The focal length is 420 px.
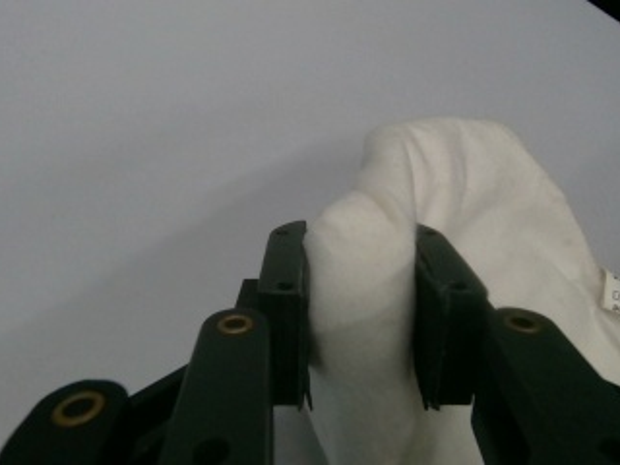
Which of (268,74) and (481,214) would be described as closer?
(481,214)

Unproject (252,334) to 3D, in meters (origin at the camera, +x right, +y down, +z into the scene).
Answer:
(-0.009, 0.017, 0.069)

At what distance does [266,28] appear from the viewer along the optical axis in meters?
0.234

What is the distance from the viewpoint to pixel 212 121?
186 mm

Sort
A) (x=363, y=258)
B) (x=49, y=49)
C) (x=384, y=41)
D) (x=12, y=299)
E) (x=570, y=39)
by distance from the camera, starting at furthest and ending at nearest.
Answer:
1. (x=570, y=39)
2. (x=384, y=41)
3. (x=49, y=49)
4. (x=12, y=299)
5. (x=363, y=258)

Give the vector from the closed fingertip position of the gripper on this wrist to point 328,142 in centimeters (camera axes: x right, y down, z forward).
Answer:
(-0.1, -5.0, 8.4)

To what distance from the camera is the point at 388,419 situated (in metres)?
0.087

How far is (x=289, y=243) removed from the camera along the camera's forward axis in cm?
9.5

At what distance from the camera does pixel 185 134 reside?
0.585 feet

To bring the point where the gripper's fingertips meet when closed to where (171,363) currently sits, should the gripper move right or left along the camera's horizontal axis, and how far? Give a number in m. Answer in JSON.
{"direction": "left", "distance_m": 0.052}

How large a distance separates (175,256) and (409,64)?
7.22 inches

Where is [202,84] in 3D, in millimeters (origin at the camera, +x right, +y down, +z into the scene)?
(-51, -70, 197)

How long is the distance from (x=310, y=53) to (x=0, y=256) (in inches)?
6.94

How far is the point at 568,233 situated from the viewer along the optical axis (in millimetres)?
151

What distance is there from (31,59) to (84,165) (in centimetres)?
6.4

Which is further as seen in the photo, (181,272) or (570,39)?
(570,39)

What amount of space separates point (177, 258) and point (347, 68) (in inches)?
5.80

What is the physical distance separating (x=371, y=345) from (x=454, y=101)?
19.8cm

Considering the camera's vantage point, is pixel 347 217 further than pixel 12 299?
No

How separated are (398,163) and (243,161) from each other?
0.085m

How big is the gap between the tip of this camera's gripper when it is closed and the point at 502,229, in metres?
0.065

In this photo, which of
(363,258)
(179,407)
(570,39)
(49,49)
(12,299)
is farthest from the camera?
(570,39)

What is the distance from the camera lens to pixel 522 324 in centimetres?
7.1

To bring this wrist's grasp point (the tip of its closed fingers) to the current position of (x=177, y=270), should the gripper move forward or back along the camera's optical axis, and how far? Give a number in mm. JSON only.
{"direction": "forward", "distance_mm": 31}

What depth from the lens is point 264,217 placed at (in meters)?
0.165

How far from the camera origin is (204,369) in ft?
0.200

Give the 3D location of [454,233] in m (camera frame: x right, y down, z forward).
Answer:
(0.047, 0.000, 0.136)
